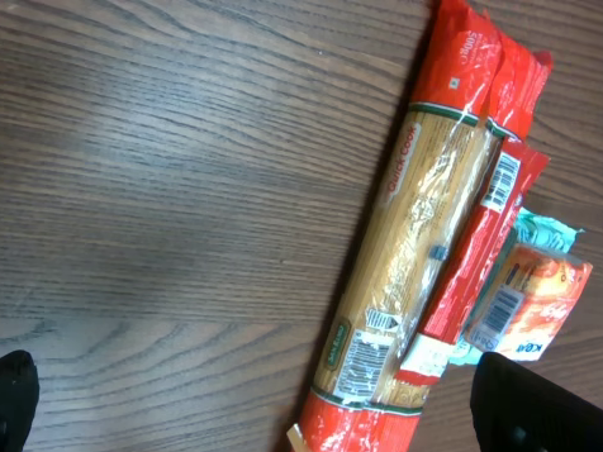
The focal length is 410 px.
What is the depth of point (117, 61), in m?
0.187
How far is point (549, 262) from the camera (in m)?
0.241
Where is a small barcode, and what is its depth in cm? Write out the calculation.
Position in the image: (504, 176)
Edge pixels: (491, 209), (512, 157)
Size in pixels = √((512 - 491)² + (209 - 157)²) = 56 px
Actual size ≈ 3.2 cm
Distance = focal length · actual size / size in pixels = 410 · 3.2 / 56 = 23.4 cm
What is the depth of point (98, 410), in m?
0.223
